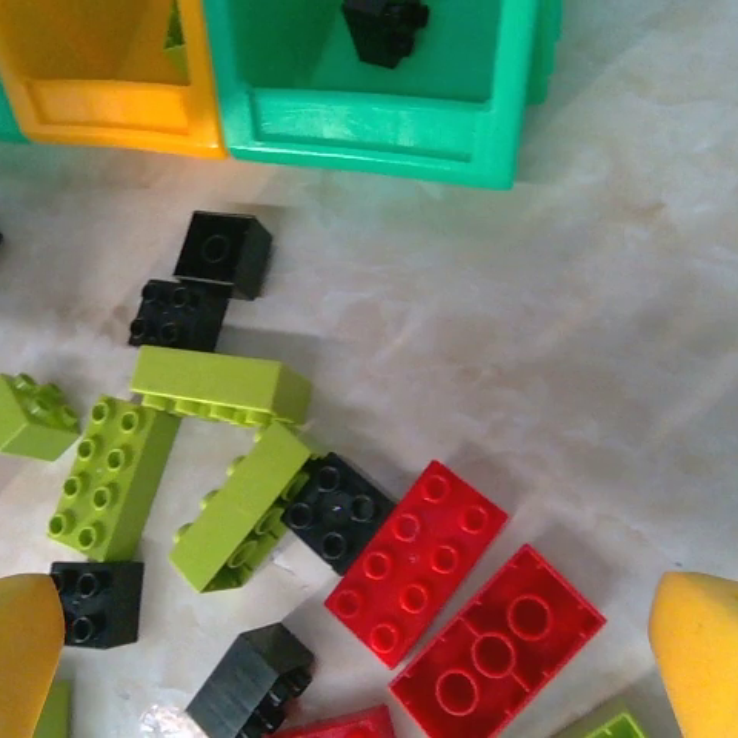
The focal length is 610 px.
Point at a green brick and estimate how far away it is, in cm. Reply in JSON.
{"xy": [123, 452], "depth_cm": 24.4}
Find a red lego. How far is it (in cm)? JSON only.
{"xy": [440, 529], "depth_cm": 20.1}
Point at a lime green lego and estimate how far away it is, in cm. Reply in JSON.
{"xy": [26, 418], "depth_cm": 25.3}
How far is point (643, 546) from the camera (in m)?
0.199
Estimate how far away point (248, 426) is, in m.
0.244
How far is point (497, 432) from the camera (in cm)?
22.3
